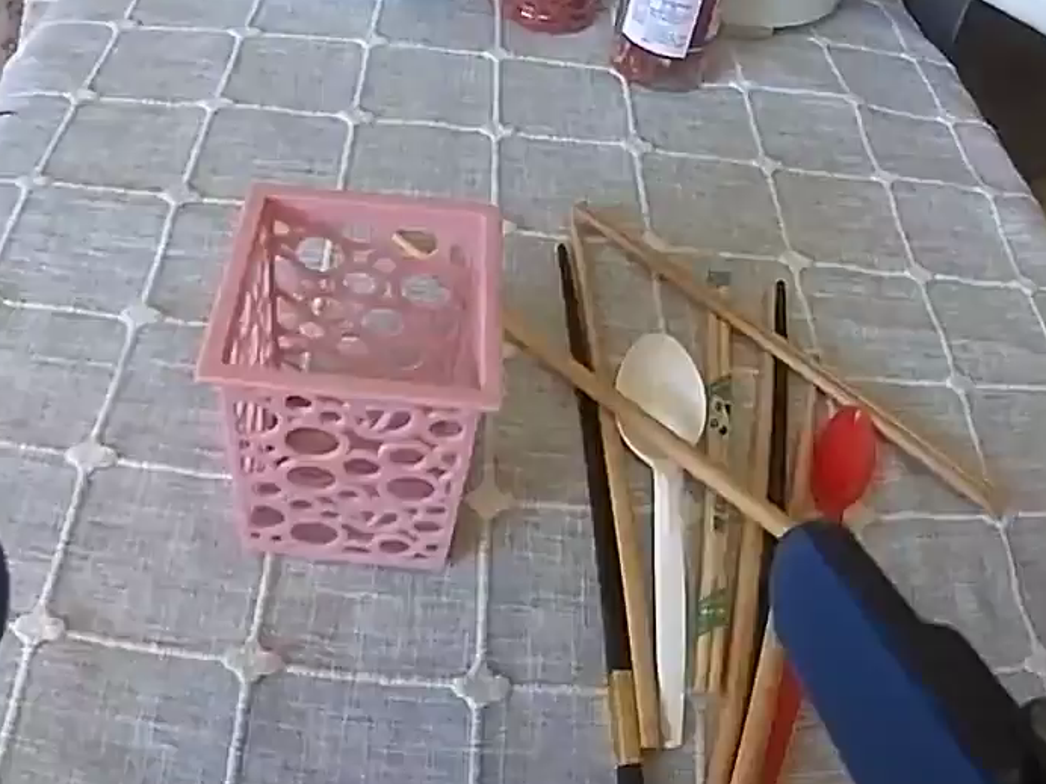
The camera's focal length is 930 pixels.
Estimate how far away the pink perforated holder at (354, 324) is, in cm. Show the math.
Real size ~ 11.7 cm
Edge pixels: (333, 560), (363, 194)
Size in pixels = sqrt((363 - 333)**2 + (560 - 194)**2) = 367 px
Depth = focal length * real size / size in pixels = 930 * 11.7 / 367 = 29.6 cm
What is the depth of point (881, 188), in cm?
45.1
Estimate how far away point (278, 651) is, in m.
0.274
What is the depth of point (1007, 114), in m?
0.784
